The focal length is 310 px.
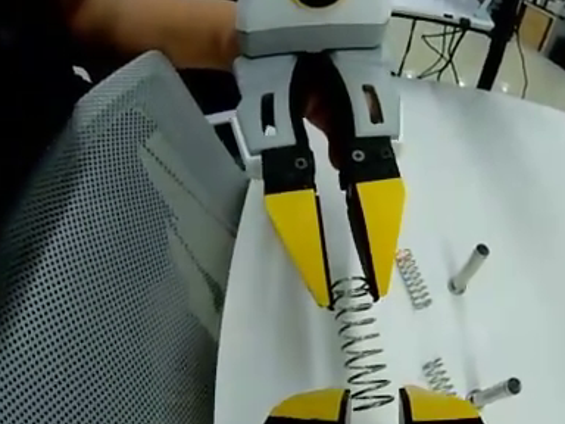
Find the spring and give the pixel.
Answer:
[361,340]

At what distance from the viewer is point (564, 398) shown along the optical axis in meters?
0.137

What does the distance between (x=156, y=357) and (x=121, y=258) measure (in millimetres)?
76

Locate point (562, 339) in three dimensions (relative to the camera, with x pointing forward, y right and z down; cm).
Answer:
(17.2, 23.9, 10.7)

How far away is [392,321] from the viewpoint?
218 mm

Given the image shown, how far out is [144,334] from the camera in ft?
0.662

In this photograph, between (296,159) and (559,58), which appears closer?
(296,159)

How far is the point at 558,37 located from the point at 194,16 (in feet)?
15.870

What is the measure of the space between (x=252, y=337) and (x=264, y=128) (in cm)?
15.8

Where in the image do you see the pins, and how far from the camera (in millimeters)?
[470,267], 197 millimeters

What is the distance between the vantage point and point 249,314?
0.788ft

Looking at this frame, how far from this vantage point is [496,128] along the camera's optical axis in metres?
0.387

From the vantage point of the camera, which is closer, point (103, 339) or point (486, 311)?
point (103, 339)

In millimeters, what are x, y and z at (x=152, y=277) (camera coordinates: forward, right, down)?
(223, -103, 46)

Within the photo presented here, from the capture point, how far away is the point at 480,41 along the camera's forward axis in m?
2.622

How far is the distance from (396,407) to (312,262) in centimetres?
13.6

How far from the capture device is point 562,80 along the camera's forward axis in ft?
7.852

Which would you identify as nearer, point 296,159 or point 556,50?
point 296,159

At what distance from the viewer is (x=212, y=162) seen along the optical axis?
12.26 inches
